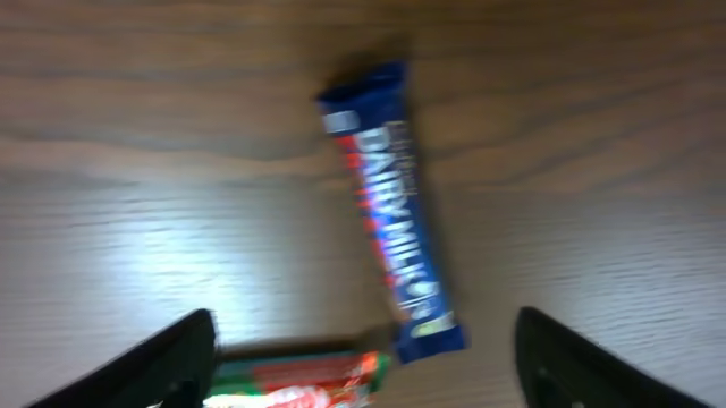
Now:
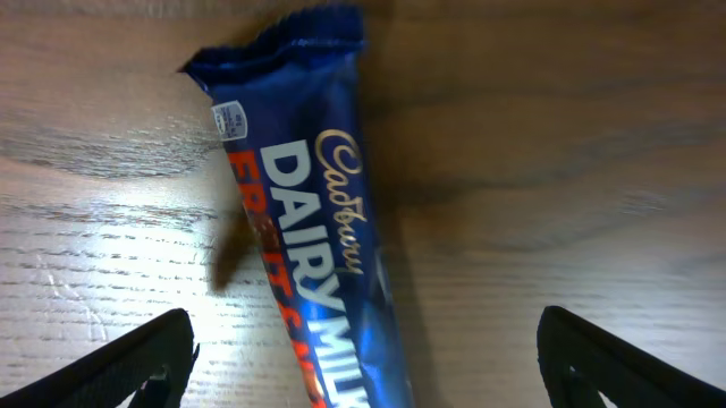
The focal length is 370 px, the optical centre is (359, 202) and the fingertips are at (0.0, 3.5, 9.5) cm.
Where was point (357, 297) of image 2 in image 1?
[416, 208]
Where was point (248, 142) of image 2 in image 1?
[350, 131]
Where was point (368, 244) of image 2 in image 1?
[417, 179]
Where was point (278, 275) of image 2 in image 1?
[363, 201]
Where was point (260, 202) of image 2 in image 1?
[354, 162]
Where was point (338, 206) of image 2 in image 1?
[399, 160]
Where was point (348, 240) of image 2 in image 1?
[407, 177]
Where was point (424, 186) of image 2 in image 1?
[440, 150]
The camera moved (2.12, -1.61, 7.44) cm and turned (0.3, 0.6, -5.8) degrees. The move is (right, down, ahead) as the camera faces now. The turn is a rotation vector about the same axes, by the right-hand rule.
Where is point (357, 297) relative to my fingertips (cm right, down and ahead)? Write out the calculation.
Match in image 1: (416, 208)
Lens distortion: small
Corrected for the turn = (416, 208) rotated by (-0.3, -0.6, 5.8) degrees = (411, 215)
Disparity in y = 215 - 297 = -82 px
Pixels from centre = 215 - 202 = 13 px
Depth = (focal length × move down - pixels from centre × move ahead) / disparity = (370 × (-1.61) - 13 × 7.44) / (-82) = (-595.7 - 96.72) / (-82) = -692.42 / (-82) = 8.4 cm
Right of the camera = (x - centre x) × depth / focal length = (357 - 359) × 8.4 / 370 = 0.0 cm
Down from the camera = (y - centre y) × depth / focal length = (297 - 202) × 8.4 / 370 = 2.2 cm
Offset = (right, down, depth) - fingertips = (0.0, 2.2, 8.4) - (0.0, 3.5, 9.5) = (0.0, -1.3, -1.1) cm
Is that point where the fingertips would close? maybe
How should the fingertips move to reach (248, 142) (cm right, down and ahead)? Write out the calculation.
Match in image 1: (350, 131)
Lens distortion: small
Corrected for the turn = (350, 131) rotated by (-0.3, -0.6, 5.8) degrees = (353, 132)
Disparity in x = 353 - 248 = 105 px
Pixels from centre = 353 - 359 = -6 px
Depth = (focal length × move right - pixels from centre × move ahead) / disparity = (370 × 2.12 - (-6) × 7.44) / 105 = (784.4 - (-44.64)) / 105 = 829.04 / 105 = 7.9 cm
Right of the camera = (x - centre x) × depth / focal length = (248 - 359) × 7.9 / 370 = -2.4 cm
Down from the camera = (y - centre y) × depth / focal length = (142 - 202) × 7.9 / 370 = -1.3 cm
Offset = (right, down, depth) - fingertips = (-2.4, -1.3, 7.9) - (0.0, 3.5, 9.5) = (-2.4, -4.8, -1.6) cm
Is that point where the fingertips would close? no
